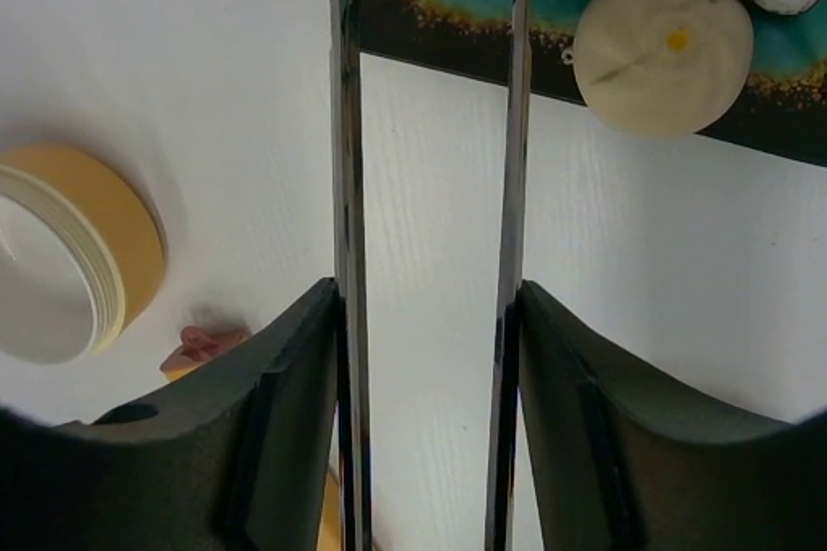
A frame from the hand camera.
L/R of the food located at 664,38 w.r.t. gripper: right
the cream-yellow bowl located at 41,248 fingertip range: 33 centimetres
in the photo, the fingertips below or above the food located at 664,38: below
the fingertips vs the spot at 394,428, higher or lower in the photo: higher
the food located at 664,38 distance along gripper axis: 9 centimetres
